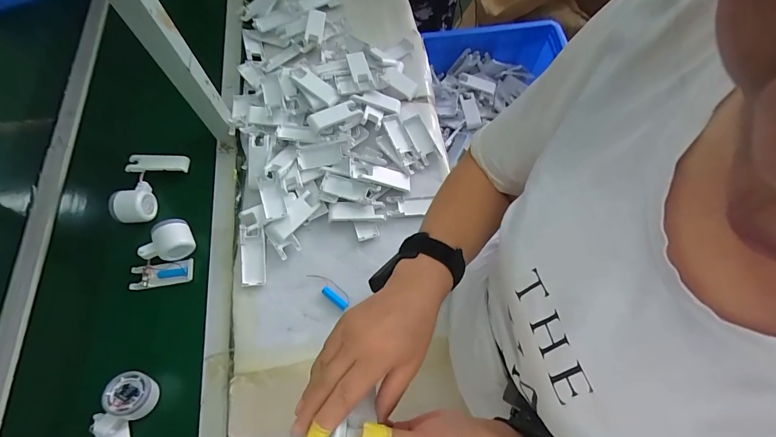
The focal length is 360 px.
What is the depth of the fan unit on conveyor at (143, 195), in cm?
67.0
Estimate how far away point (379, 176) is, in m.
0.676
